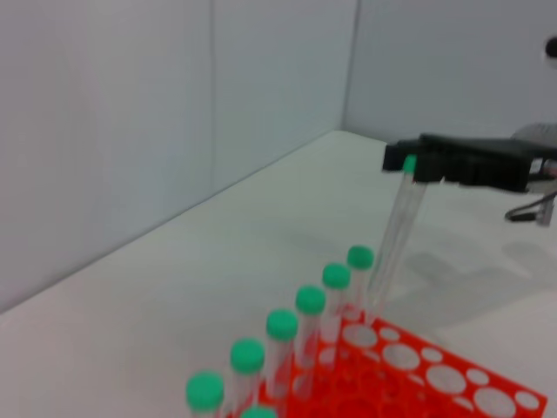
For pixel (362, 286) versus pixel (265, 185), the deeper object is pixel (265, 185).
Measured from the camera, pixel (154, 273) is 579 millimetres away.
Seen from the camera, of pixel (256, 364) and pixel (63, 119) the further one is pixel (63, 119).
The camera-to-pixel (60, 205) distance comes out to 527 millimetres.
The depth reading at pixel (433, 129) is 923 millimetres.
